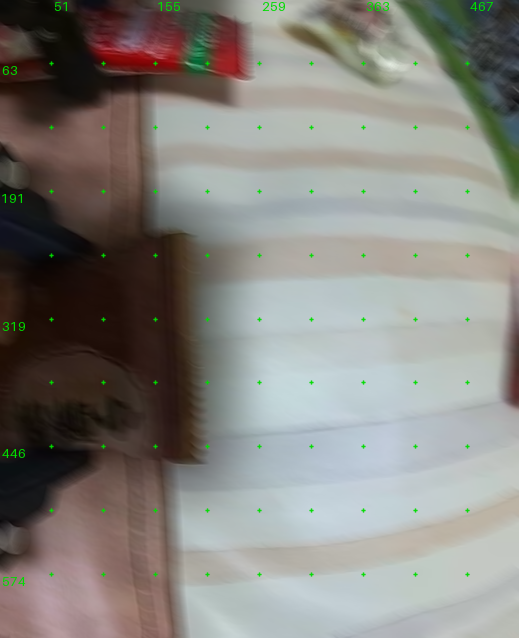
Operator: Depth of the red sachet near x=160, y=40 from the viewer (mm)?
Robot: 110 mm
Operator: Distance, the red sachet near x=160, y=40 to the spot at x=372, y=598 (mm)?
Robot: 210 mm
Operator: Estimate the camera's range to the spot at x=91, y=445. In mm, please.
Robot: 89 mm
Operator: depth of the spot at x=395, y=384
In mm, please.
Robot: 117 mm
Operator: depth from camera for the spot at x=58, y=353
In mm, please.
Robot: 91 mm
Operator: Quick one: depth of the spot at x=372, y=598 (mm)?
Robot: 102 mm
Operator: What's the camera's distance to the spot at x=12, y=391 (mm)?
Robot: 90 mm
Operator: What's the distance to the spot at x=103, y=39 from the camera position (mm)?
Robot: 106 mm
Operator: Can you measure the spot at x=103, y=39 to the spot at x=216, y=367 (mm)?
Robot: 127 mm
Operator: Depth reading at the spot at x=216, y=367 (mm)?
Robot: 109 mm
